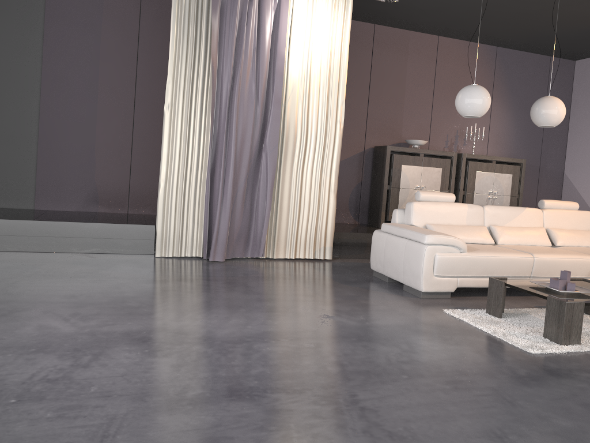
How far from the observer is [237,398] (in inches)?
82.8

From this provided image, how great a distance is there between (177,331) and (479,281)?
2.62 meters

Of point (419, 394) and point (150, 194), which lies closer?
point (419, 394)

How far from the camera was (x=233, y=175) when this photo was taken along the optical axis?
5.01 m

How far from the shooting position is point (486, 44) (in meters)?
7.42

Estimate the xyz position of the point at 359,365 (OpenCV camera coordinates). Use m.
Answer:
(0.33, 0.85, 2.57)

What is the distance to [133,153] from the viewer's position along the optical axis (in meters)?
6.01

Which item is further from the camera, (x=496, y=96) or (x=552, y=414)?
(x=496, y=96)

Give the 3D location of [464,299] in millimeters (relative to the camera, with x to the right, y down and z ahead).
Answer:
(1415, 857, 4256)

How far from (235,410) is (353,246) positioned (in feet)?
13.1

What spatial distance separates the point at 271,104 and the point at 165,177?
1287 mm

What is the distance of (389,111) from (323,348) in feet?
15.8

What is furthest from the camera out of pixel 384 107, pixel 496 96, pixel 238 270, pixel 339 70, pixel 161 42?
pixel 496 96

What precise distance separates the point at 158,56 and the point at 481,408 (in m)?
5.19

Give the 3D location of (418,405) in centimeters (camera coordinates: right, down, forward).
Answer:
(52, 89, 217)

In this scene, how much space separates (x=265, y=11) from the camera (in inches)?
199

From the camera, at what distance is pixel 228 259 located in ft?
17.1

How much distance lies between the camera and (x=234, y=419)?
1.93 metres

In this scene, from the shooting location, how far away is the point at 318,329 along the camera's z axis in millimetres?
3113

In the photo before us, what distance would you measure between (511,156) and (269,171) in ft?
14.3

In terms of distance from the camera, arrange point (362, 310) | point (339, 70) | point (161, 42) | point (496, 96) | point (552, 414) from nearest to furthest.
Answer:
point (552, 414)
point (362, 310)
point (339, 70)
point (161, 42)
point (496, 96)

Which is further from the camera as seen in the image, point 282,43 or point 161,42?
point 161,42

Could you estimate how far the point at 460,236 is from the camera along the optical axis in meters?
4.74
